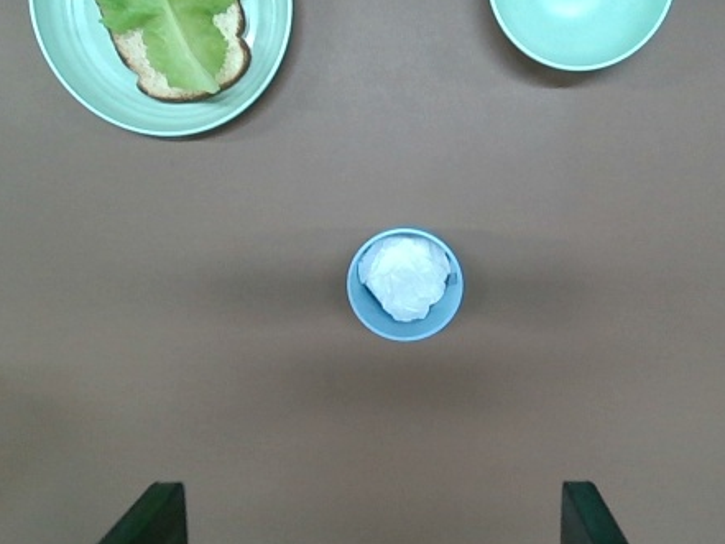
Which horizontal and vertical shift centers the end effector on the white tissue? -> right 0.1 centimetres, then up 2.1 centimetres
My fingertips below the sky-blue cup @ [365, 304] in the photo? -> yes
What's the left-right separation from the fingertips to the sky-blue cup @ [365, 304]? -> left 2.9 centimetres
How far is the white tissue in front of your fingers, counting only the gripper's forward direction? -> 33.0 centimetres
